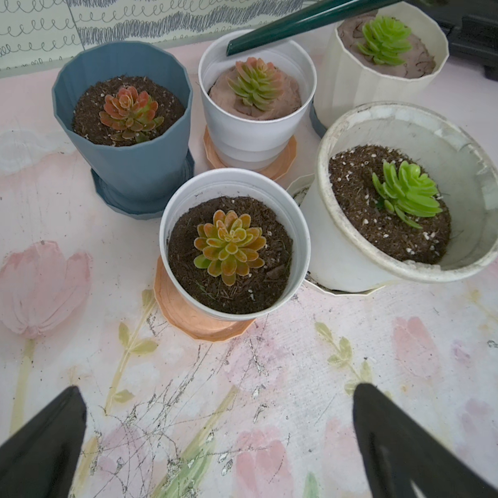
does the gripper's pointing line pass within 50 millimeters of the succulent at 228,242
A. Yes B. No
A
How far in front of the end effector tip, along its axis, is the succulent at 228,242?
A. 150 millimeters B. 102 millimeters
A
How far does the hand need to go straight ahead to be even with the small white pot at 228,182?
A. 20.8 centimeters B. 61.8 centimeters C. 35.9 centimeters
A
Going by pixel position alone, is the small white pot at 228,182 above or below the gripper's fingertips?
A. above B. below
A
